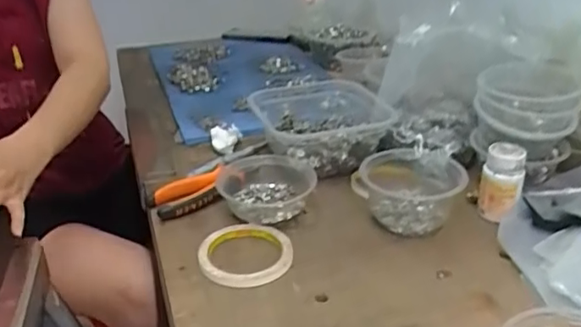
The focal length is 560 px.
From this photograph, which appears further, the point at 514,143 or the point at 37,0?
the point at 37,0

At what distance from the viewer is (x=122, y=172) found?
948 mm

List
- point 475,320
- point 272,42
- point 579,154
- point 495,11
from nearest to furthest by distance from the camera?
point 475,320
point 579,154
point 495,11
point 272,42

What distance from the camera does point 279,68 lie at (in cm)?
106.8

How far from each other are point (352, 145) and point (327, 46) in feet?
1.402

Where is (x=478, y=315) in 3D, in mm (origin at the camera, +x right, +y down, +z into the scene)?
(169, 137, 505)

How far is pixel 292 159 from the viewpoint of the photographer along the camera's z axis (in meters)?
0.700

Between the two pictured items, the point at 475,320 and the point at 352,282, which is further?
the point at 352,282

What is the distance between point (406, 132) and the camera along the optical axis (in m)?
0.751

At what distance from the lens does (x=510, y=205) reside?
2.052 ft

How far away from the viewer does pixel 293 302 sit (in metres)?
0.532

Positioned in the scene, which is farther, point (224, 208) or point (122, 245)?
point (122, 245)

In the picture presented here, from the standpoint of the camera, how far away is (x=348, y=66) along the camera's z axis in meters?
1.043

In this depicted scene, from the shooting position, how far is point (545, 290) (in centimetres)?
52.6

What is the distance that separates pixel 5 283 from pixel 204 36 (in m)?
0.807

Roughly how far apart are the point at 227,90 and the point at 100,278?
0.427 metres

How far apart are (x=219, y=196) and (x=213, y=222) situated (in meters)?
0.034

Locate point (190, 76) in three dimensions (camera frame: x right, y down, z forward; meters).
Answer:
(-0.194, -0.167, 1.083)

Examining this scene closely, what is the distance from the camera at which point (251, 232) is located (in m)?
0.618

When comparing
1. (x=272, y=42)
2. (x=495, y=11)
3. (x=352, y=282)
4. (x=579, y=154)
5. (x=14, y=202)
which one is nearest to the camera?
(x=352, y=282)

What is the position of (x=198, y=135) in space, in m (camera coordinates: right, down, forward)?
(-0.134, -0.040, 0.819)

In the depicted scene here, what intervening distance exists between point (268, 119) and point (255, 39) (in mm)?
475

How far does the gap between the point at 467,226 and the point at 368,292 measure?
16.3 centimetres
